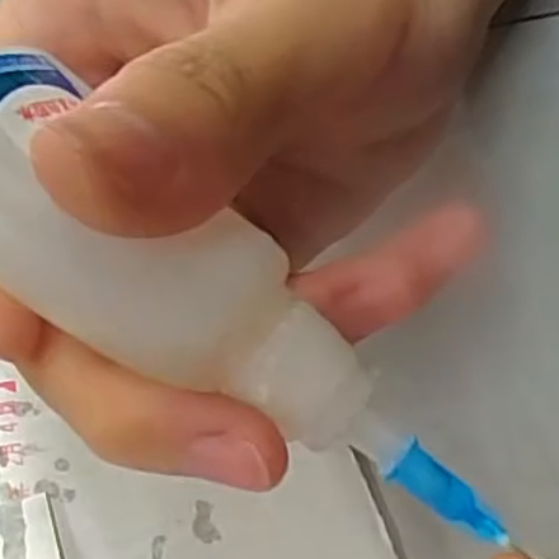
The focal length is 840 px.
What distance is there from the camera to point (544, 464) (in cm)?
18.8

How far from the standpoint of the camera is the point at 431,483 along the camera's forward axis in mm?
112

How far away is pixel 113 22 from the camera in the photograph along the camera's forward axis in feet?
0.419

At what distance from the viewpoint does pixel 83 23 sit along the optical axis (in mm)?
127

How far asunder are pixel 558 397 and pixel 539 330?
0.017 metres

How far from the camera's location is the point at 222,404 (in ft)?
0.335

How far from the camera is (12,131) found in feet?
0.328

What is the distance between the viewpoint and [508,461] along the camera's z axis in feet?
0.617

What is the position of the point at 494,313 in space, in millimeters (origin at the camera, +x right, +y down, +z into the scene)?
(51, 9, 207)

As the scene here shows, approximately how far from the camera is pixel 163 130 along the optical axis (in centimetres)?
9.6

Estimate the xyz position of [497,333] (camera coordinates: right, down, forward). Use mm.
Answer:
(51, 13, 205)

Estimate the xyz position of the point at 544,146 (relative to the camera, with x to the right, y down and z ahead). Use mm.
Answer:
(69, -34, 236)

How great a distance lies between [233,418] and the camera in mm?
101
